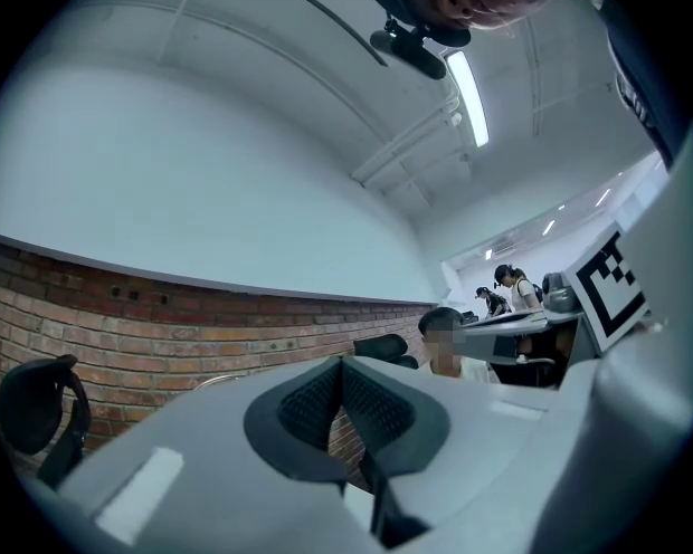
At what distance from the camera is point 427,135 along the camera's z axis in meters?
1.273

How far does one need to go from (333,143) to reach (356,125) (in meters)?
0.309

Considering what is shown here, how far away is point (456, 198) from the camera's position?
2.533 meters

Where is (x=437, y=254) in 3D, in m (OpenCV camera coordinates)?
(1.615, -0.405, 2.755)

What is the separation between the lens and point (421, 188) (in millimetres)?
2495

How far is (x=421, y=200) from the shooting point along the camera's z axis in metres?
2.647

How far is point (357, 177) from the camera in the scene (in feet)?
5.542

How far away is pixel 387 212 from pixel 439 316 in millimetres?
1827

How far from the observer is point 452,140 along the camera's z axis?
154.3cm

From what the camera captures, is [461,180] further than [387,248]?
Yes

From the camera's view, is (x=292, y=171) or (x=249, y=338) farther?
(x=292, y=171)

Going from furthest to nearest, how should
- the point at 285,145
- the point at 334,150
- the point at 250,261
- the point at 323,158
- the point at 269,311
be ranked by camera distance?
the point at 334,150 → the point at 323,158 → the point at 285,145 → the point at 269,311 → the point at 250,261

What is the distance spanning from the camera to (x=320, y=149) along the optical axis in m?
1.382

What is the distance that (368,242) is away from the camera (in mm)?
1413

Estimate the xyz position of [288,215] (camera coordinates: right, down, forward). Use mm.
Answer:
(-306, -331, 835)

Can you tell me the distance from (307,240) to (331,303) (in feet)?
1.342

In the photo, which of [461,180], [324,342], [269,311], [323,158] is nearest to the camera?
[269,311]

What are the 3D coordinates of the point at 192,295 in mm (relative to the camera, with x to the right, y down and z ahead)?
(-584, 72, 502)

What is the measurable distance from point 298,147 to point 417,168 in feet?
5.579

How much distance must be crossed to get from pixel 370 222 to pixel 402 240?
81.8 centimetres

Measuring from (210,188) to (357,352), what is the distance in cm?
105.9

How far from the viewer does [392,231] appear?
6.628 feet

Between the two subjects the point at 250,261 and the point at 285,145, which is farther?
the point at 285,145
